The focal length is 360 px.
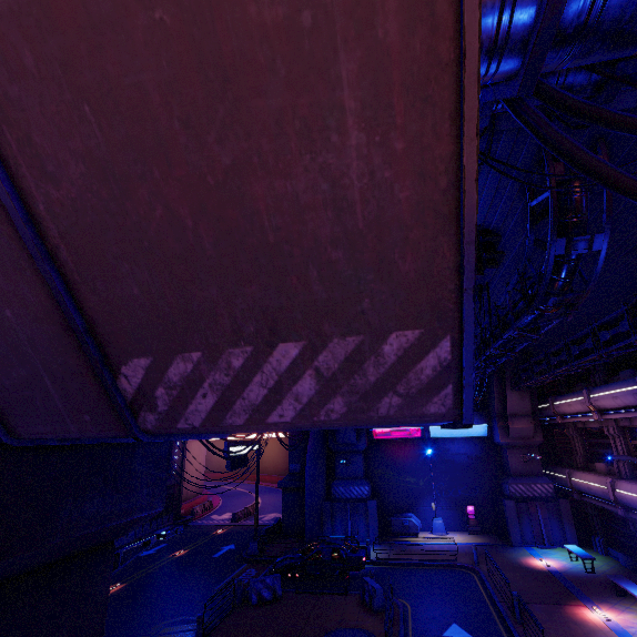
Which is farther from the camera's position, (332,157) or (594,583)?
(594,583)

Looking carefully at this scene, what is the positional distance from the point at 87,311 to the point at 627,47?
5.22m

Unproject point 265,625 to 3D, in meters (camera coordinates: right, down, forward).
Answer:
(-2.16, 12.74, 14.92)

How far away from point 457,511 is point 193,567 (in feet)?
64.0

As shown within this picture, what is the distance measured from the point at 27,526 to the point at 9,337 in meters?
2.28

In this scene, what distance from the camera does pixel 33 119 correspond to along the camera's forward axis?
2152 millimetres

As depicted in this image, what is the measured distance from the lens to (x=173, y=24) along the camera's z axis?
1834 millimetres

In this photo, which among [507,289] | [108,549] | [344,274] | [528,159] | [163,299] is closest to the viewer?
[344,274]

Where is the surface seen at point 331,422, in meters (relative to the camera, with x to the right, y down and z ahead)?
(0.11, 0.85, 2.92)

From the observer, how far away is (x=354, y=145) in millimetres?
1966

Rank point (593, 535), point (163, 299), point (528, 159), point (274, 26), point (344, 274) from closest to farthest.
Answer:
point (274, 26)
point (344, 274)
point (163, 299)
point (528, 159)
point (593, 535)

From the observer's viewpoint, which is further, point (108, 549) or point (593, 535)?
point (593, 535)

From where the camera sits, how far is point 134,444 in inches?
215

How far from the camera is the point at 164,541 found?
29.3m

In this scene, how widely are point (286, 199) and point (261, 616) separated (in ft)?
63.7

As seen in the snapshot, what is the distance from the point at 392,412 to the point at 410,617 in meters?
17.8

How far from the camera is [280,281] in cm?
241

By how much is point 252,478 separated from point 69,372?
7156cm

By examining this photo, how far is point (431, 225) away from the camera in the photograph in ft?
6.90

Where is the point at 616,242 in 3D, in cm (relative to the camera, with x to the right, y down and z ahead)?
(922, -235, 1066)

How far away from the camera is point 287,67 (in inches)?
72.6

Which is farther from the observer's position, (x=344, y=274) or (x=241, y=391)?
(x=241, y=391)

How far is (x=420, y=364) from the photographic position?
2554 millimetres
